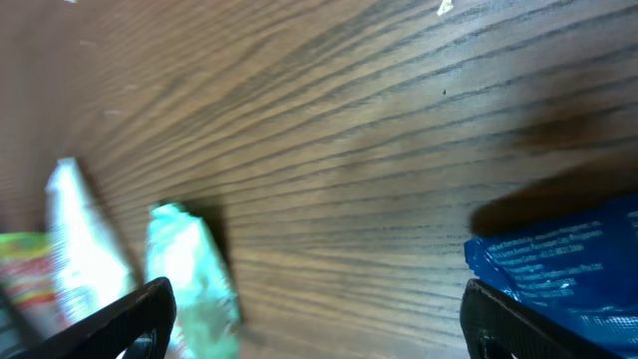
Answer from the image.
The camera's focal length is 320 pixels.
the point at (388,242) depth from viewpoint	0.16 m
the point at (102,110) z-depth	0.26 m
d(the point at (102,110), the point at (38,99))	0.11 m
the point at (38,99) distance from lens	0.32 m
